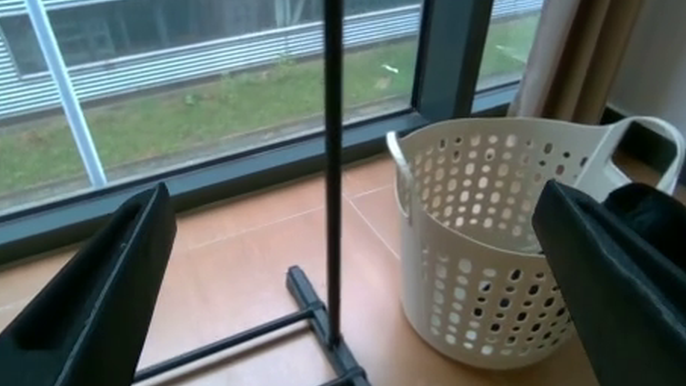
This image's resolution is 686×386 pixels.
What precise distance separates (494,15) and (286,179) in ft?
2.39

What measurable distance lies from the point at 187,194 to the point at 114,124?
0.720 ft

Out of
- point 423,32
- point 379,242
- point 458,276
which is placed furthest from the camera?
point 423,32

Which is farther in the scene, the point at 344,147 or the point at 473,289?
the point at 344,147

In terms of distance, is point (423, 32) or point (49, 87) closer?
point (49, 87)

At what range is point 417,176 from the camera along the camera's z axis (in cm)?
95.2

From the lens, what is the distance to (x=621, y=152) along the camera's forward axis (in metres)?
1.44

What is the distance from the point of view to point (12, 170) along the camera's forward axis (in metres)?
1.04

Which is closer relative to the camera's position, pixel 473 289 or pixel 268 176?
pixel 473 289

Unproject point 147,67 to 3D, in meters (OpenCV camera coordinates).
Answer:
(-0.422, -0.271, 1.064)

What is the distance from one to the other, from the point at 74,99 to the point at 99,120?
2.52 inches

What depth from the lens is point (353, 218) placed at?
118.4 centimetres

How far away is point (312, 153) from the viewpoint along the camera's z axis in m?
1.27

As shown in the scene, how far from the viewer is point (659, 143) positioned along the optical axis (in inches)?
53.11

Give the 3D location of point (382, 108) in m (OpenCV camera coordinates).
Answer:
(0.110, -0.239, 1.423)

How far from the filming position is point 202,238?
1.12 metres

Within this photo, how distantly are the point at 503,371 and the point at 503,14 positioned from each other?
981mm

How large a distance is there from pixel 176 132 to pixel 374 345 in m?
0.67

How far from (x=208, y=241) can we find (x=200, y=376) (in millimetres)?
344

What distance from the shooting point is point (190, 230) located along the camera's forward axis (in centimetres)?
113.2

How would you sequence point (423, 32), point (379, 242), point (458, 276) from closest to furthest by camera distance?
point (458, 276) → point (379, 242) → point (423, 32)

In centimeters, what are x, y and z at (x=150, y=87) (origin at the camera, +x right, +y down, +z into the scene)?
(-42.3, -23.3, 108.2)

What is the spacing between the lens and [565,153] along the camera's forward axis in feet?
3.09
